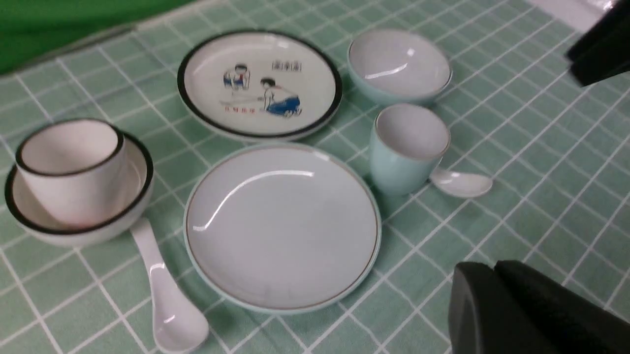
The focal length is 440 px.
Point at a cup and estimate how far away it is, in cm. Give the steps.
Position in the image: (410, 139)
Endpoints: (379, 189), (426, 108)
Size in the image = √((426 − 379)² + (189 − 108)²) = 94 px
True size ≈ 9.3 cm
Depth = focal length × true size ÷ size in the image = 440 × 9.3 ÷ 94 = 43.5 cm
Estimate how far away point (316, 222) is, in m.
0.427
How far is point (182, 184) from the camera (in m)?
0.441
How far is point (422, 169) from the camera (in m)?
0.413
